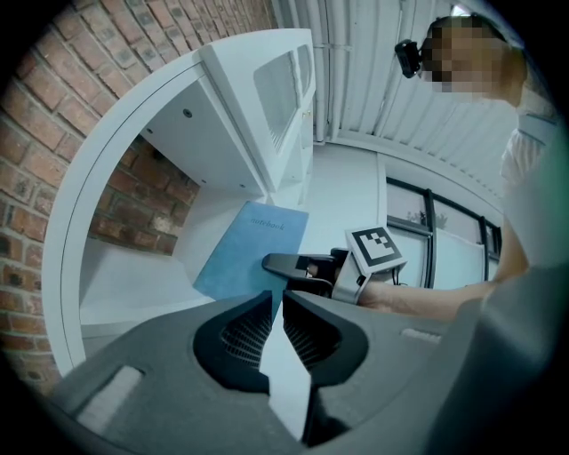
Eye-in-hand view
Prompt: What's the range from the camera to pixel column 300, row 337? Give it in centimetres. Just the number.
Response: 8.2

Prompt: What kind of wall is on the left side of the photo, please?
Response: A red brick wall

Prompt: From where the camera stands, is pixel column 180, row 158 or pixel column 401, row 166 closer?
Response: pixel column 180, row 158

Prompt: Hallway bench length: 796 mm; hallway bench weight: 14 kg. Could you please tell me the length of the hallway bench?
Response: 796 mm

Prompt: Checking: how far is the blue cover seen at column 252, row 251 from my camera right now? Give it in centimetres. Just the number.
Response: 22.6

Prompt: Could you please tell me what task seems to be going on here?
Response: A person seems to be using hand-held grippers to handle a blue book or folder at a white cabinet.

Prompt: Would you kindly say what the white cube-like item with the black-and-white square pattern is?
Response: It is a visual marker attached near the person's wrist, by the gripper.

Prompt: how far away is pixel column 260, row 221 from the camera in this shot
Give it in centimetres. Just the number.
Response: 26.2

